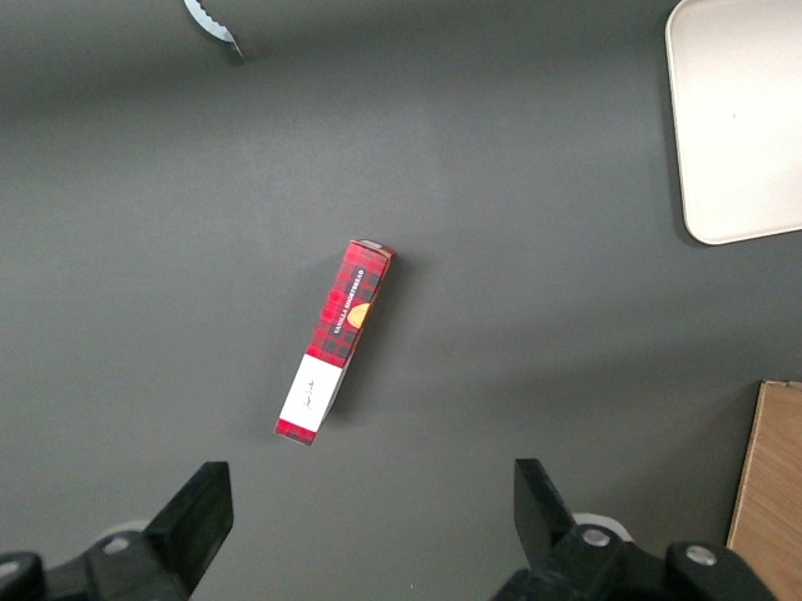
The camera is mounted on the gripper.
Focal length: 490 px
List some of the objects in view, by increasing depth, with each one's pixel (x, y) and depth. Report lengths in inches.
red plaid box: [321, 371], 19.2 in
white tray: [736, 65], 20.6 in

